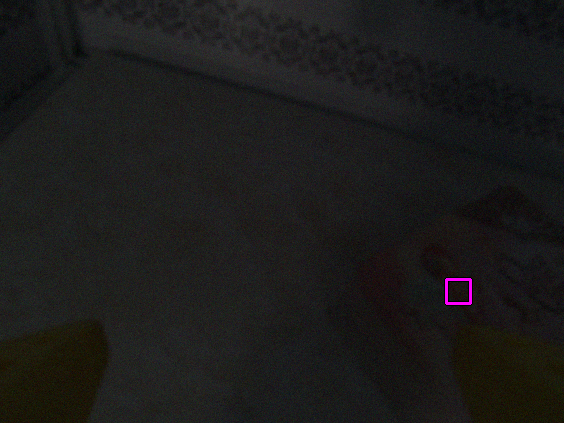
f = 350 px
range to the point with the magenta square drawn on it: 10.7 inches
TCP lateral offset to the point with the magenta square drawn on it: Right by 5.6 inches
